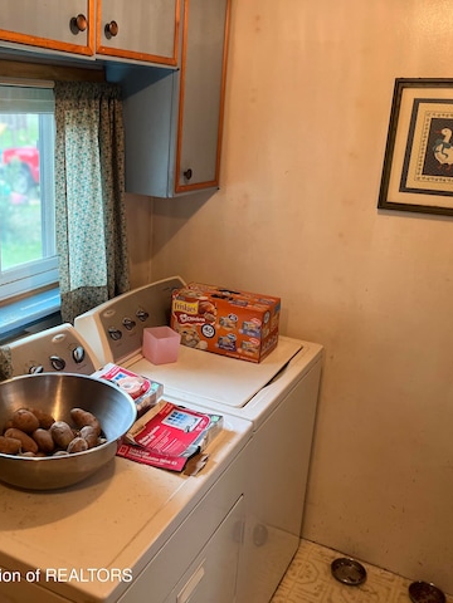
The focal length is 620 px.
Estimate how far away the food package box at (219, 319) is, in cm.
198.8
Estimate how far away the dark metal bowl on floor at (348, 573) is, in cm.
226.0
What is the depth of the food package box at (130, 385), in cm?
160.0
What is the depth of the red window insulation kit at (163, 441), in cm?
145.6
